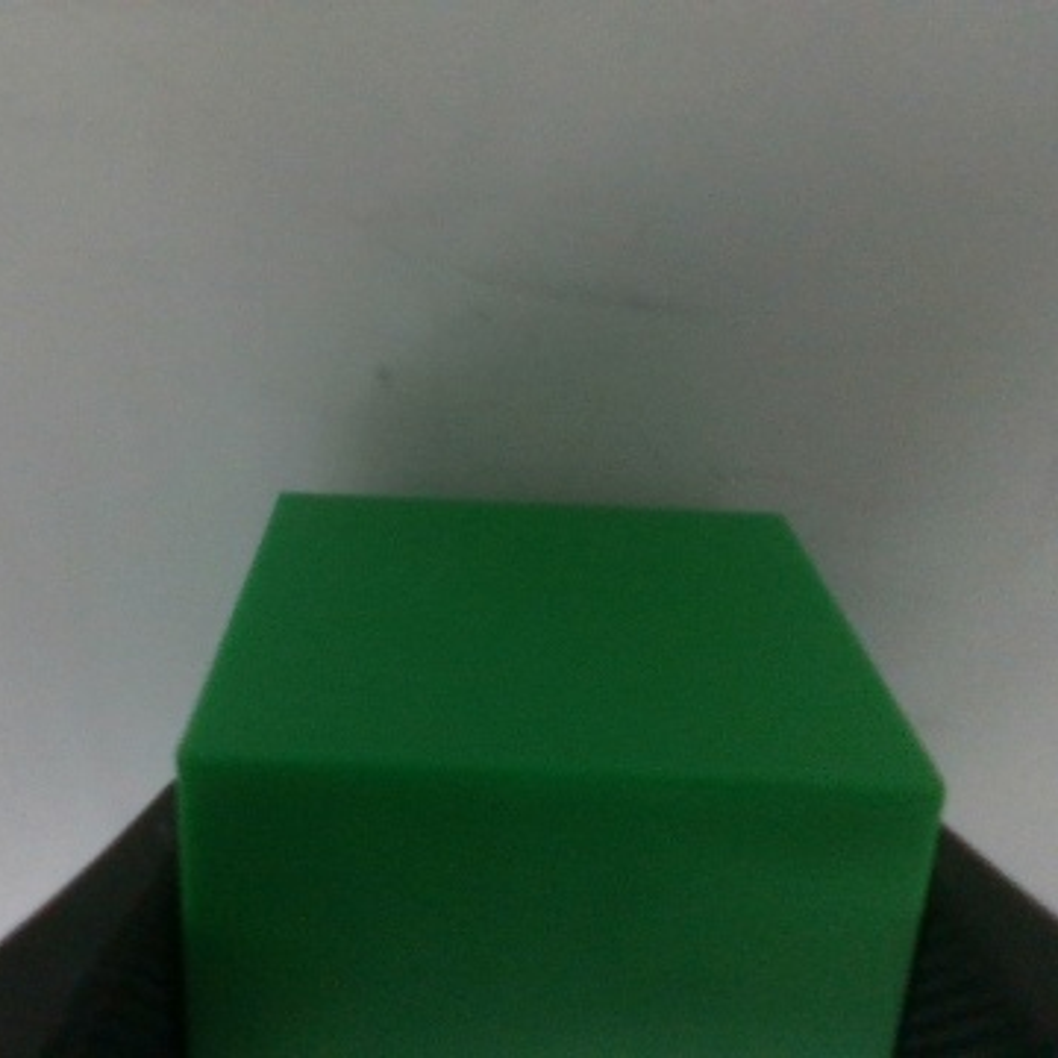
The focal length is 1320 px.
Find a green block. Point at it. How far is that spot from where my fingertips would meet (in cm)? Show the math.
Where the fingertips would meet: at (512, 894), depth ~ 11.9 cm
Green block: at (562, 792), depth ~ 8.9 cm
Forward = object depth - fingertip depth = 8.9 - 11.9 = -3.0 cm
Right of the fingertips ~ 0.2 cm
Down from the fingertips ~ -1.5 cm
Straight-line distance = sqrt(forward**2 + right**2 + down**2) = sqrt((-3.0)**2 + 0.2**2 + (-1.5)**2) = 3.4 cm
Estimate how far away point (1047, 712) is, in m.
0.14
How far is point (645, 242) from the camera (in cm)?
12.5
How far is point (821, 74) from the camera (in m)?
0.12
